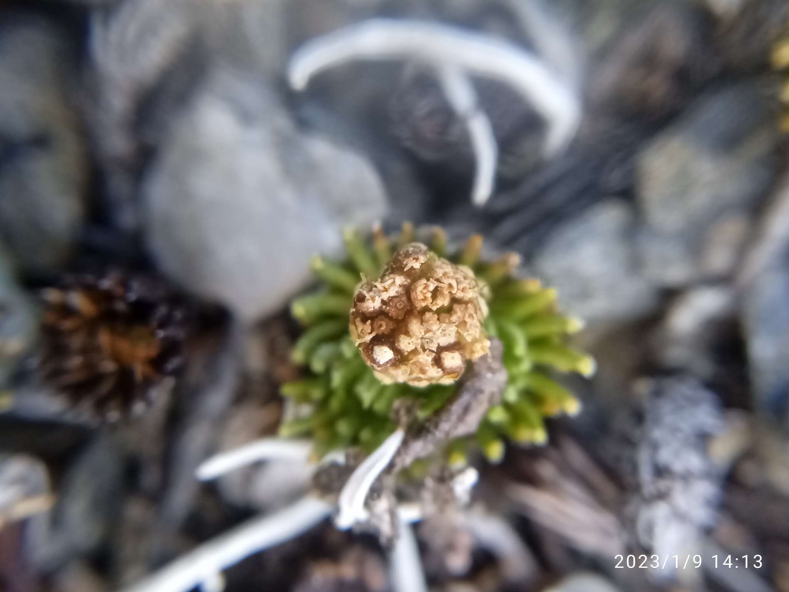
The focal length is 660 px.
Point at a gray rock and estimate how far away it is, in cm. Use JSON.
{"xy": [249, 196], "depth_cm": 4.4}
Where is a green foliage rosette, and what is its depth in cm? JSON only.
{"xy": [370, 401], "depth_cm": 3.7}
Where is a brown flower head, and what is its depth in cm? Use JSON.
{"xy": [109, 342], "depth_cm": 4.1}
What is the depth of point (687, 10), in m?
0.043
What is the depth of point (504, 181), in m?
0.047
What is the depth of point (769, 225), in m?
0.038
